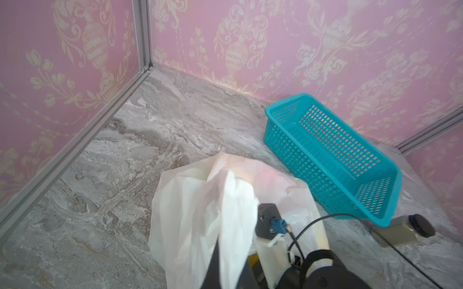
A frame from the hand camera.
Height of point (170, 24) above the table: 5.0 inches.
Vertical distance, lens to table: 13.6 inches.
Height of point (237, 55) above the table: 4.5 inches.
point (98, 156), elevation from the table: 0.0 inches.
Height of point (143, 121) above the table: 0.0 inches.
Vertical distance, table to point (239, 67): 3.0 inches.
